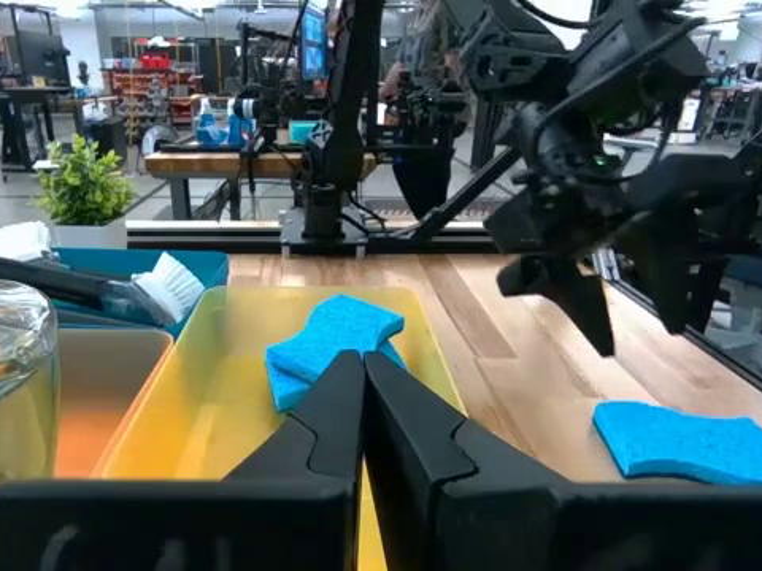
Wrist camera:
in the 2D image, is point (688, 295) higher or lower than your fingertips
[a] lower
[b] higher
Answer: b
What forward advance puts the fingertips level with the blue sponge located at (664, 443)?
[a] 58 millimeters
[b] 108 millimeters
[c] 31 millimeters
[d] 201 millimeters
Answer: d
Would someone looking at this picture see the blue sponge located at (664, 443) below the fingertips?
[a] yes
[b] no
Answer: a
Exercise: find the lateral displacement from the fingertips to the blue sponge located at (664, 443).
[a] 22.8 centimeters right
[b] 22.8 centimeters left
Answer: a
